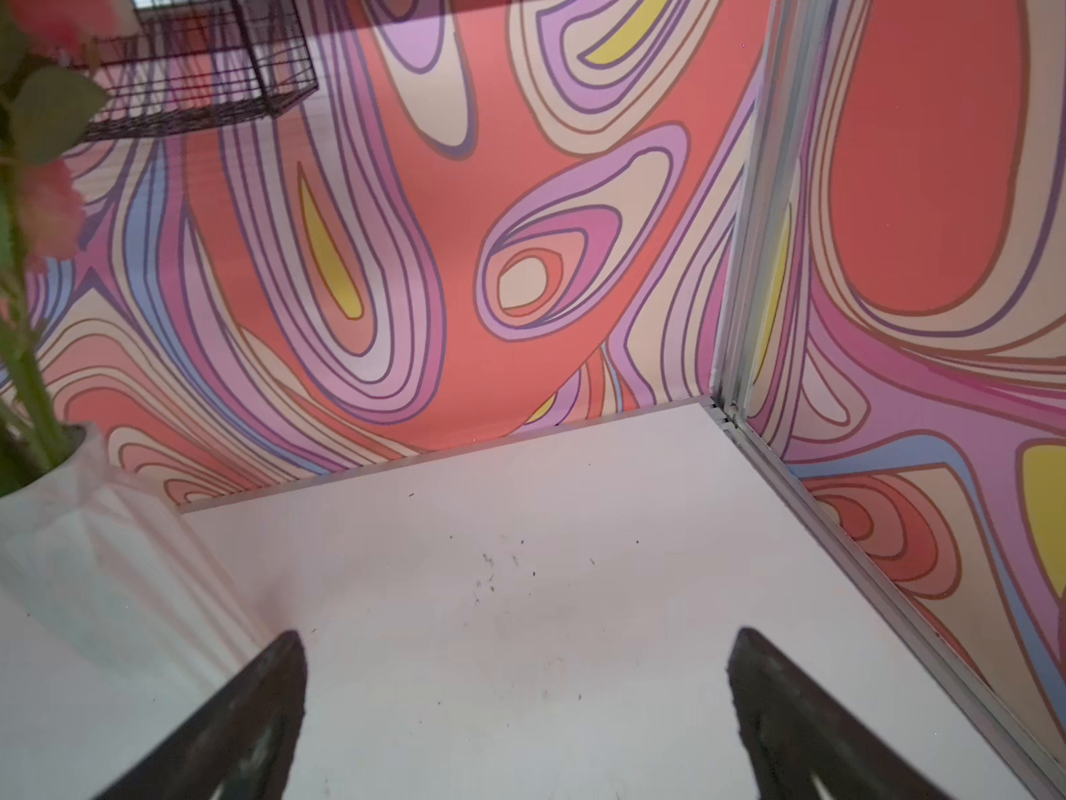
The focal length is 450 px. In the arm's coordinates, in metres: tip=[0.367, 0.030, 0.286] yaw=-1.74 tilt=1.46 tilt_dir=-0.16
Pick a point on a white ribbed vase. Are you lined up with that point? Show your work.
White ribbed vase: pixel (76, 547)
Where the gripper would land, going straight down: below the picture
Offset right in the picture ≈ -0.247 m
Offset up in the picture ≈ 0.108 m
Picture right, in the arm's axes = (cos(yaw), sin(yaw)) = (cos(-1.74), sin(-1.74)) = (-0.168, -0.986)
Picture up, in the arm's axes = (-sin(yaw), cos(yaw)) = (0.986, -0.168)
Move = offset right × picture right + offset up × picture up = -0.247 × (-0.168, -0.986) + 0.108 × (0.986, -0.168) = (0.148, 0.225) m
Goal = tip + move = (0.367, 0.030) + (0.148, 0.225) = (0.515, 0.255) m
Length of the move = √(0.148² + 0.225²) = 0.269 m
Lined up (within 0.02 m)? 0.269 ≥ 0.02, so no
